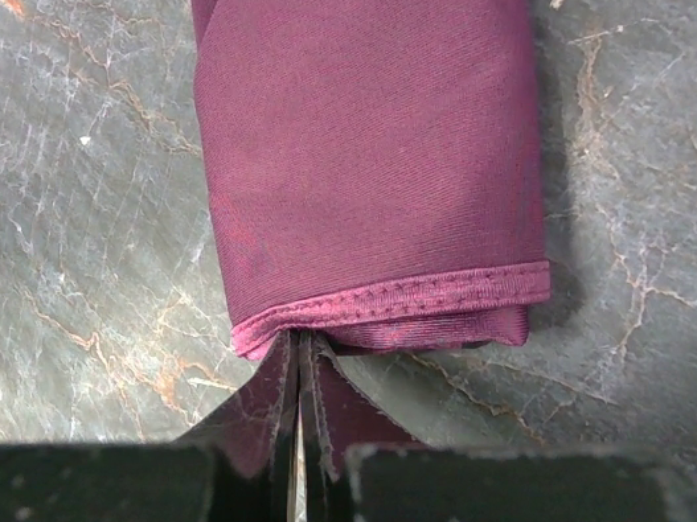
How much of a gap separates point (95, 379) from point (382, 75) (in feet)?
0.558

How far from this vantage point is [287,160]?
13.4cm

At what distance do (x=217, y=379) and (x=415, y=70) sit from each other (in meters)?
0.115

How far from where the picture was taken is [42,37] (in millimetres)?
241

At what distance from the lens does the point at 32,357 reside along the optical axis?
24.9 cm

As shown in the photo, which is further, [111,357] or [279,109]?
[111,357]

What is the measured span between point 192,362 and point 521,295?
120 millimetres

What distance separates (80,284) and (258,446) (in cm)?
18.1

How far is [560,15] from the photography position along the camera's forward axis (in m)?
0.126

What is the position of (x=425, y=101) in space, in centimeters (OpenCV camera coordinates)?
(1.5, -3.2, 11.8)

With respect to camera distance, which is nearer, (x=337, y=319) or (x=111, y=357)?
(x=337, y=319)

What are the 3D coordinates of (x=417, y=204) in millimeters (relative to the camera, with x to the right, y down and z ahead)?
(14, -11, 117)

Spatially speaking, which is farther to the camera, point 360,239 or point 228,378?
point 228,378

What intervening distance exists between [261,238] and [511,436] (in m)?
0.074

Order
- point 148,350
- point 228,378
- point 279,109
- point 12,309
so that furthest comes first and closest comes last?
point 12,309 → point 148,350 → point 228,378 → point 279,109

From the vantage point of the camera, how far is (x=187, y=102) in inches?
7.48

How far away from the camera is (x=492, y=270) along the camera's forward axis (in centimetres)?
11.1

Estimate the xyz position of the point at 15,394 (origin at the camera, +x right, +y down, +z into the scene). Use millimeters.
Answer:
(-158, 63, 257)

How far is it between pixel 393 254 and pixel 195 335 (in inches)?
3.80

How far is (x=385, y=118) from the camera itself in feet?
0.401

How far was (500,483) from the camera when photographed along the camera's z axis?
3.3 centimetres

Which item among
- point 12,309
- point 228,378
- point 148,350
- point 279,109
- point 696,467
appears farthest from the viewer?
point 12,309

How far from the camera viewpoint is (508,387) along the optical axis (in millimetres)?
132
